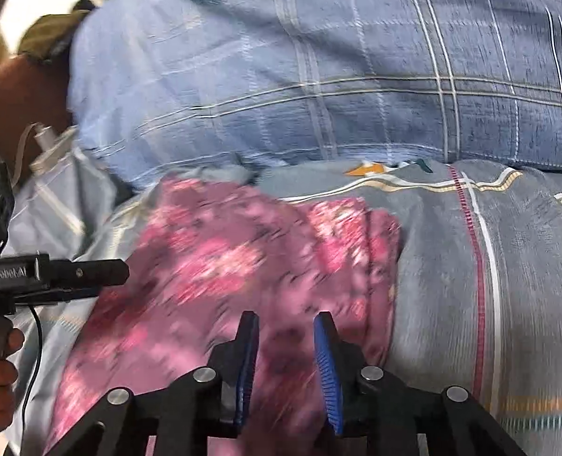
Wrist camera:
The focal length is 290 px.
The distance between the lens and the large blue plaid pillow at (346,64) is 11.2 in.
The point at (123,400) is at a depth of 2.4 in.
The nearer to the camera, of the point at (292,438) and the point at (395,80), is the point at (292,438).
